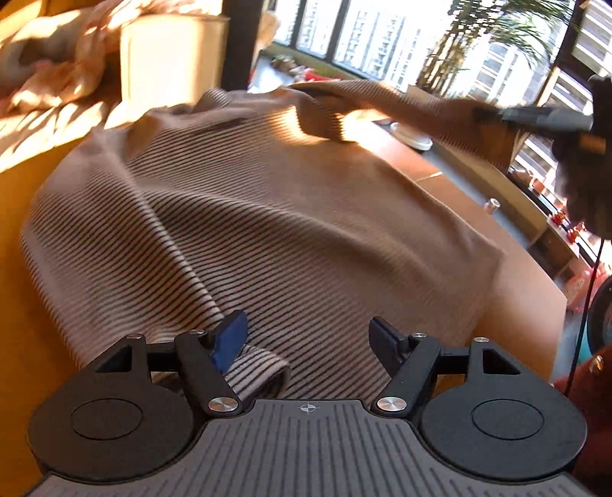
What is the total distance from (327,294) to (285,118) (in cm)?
18.3

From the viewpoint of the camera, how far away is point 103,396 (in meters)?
0.053

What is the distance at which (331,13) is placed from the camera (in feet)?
7.208

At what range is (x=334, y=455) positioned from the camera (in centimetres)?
4.4

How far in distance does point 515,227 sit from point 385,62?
179.8 cm

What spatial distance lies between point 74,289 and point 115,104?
0.598 metres

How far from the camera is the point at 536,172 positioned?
4.687ft

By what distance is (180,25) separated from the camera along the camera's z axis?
0.425 m

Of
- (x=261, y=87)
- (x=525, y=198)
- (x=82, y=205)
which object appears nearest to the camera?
(x=82, y=205)

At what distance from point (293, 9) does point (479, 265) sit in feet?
12.340

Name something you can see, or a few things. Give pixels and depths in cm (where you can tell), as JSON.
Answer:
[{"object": "sleeve", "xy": [402, 103]}, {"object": "folded cuff", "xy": [256, 372]}, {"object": "white dish", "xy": [411, 135]}, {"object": "orange-brown table", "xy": [516, 306], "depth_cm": 23.4}, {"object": "brown striped sweater", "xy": [236, 214], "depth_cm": 16.8}]

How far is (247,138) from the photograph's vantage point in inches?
9.12

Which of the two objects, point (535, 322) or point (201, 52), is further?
point (201, 52)

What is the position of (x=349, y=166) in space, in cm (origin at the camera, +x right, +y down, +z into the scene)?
(4.1, -8.2, 25.8)

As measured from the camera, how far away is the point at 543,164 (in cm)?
137.1

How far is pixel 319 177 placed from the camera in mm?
238

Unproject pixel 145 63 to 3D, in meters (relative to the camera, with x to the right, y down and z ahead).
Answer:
(-0.345, -0.413, 0.447)

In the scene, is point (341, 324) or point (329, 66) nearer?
point (341, 324)
